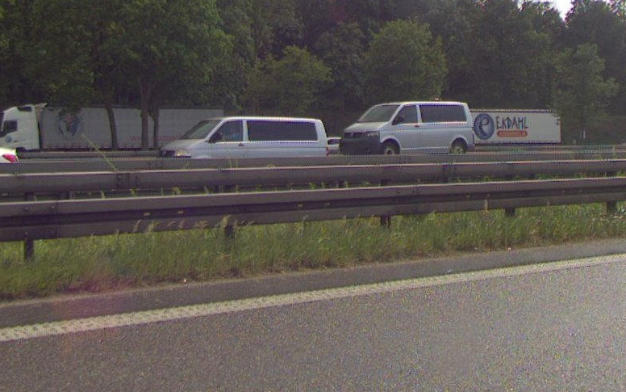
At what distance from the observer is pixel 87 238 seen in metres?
8.14

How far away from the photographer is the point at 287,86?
4074 cm

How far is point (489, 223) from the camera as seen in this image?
9.18 meters

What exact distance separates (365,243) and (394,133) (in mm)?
18028

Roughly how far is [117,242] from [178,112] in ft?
169

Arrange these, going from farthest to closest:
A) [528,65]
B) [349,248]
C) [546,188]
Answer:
[528,65] → [546,188] → [349,248]

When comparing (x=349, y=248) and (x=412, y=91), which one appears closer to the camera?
(x=349, y=248)

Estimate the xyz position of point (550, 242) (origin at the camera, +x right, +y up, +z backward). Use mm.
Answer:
(2707, -493, -9419)

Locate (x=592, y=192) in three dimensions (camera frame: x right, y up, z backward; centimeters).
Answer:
(361, 6, -1063)

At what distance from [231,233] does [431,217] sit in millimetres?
2943

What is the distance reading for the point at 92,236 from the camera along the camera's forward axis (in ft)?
27.1

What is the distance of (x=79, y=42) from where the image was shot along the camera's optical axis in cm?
3862

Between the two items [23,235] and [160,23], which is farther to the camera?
[160,23]

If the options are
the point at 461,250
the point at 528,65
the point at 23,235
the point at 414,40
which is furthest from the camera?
the point at 528,65

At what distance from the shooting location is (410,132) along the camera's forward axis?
2591 centimetres

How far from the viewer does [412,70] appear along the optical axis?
48.0 metres

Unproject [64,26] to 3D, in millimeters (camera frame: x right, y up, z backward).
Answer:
(-12866, 8348, -39561)

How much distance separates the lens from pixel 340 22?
78.3m

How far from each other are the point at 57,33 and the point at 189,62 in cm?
705

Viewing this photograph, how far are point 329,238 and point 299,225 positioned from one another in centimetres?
45

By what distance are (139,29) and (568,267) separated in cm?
3193

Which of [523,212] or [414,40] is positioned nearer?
[523,212]

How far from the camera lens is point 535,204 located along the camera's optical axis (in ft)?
34.4
